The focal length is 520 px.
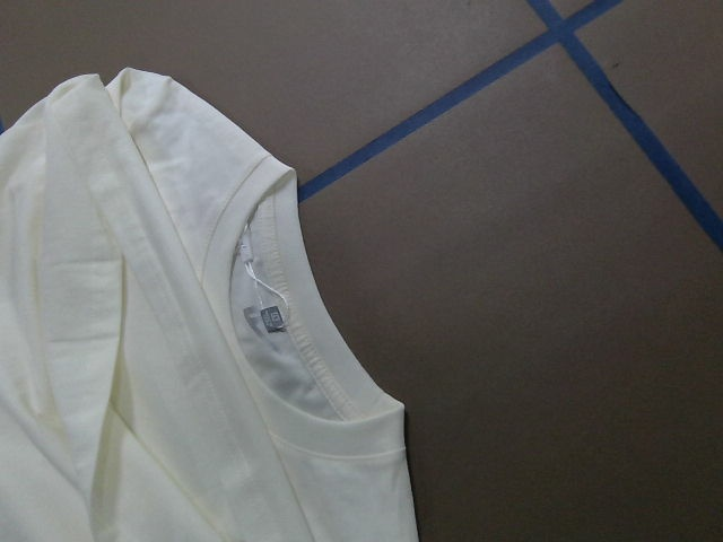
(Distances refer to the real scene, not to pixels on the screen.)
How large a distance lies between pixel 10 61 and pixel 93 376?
0.30 metres

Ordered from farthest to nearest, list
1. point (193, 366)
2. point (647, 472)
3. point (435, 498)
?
point (193, 366) → point (435, 498) → point (647, 472)

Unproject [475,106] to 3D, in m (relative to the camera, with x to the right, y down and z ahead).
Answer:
(0.069, -0.100, 0.320)

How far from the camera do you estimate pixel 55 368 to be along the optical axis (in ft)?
1.18

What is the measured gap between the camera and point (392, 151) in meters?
0.33

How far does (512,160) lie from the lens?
0.31 m

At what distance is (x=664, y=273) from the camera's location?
0.891ft

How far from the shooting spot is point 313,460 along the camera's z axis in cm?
29.8

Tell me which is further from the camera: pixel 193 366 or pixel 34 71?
pixel 34 71

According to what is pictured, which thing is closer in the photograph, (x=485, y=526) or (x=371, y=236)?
(x=485, y=526)

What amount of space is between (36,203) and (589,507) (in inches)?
16.96

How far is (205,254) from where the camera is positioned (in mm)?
343

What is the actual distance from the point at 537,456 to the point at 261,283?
0.19 m

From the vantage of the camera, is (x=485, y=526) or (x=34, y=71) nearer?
(x=485, y=526)

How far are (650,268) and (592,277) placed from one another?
0.094ft

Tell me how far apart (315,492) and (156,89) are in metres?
0.31

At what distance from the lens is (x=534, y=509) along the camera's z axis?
0.27m

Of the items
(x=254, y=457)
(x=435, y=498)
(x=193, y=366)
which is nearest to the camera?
(x=435, y=498)

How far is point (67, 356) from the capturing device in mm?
359

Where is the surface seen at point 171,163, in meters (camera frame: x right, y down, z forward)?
(-0.137, -0.076, 0.372)

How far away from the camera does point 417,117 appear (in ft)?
1.08

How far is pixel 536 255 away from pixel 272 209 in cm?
16.3

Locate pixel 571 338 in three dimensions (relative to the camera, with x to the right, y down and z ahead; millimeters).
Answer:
(111, 37, 278)
